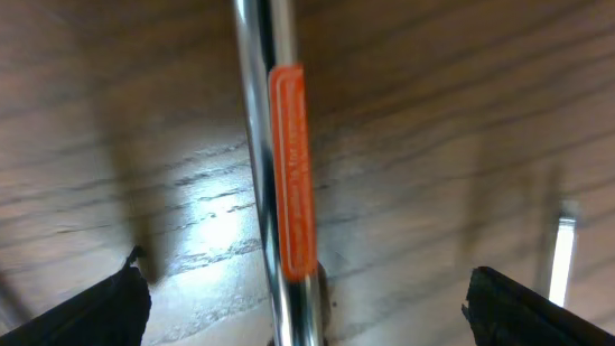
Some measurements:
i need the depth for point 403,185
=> Around 9.2 cm.
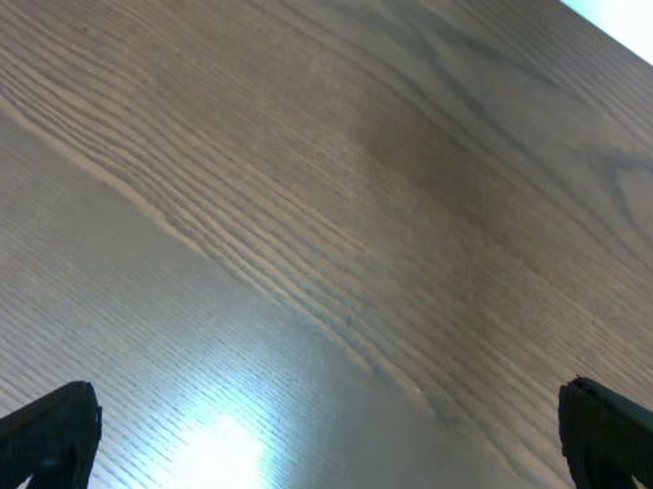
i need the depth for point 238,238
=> Around 35.5 cm.
